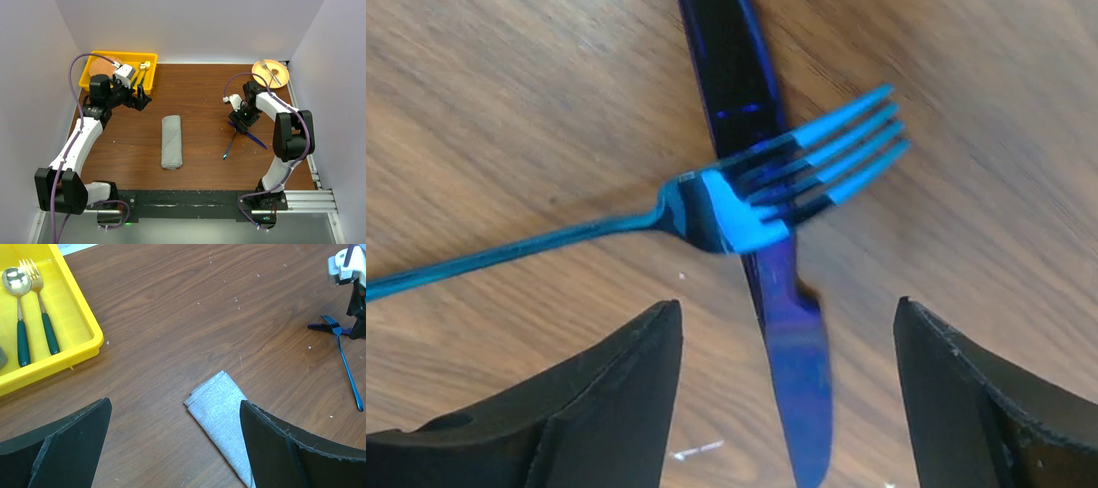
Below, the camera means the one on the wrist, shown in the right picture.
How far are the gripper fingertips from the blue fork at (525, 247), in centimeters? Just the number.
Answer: 7.4
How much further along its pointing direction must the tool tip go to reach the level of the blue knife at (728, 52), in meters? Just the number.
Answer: 0.026
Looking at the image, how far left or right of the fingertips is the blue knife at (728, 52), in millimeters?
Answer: 12 left
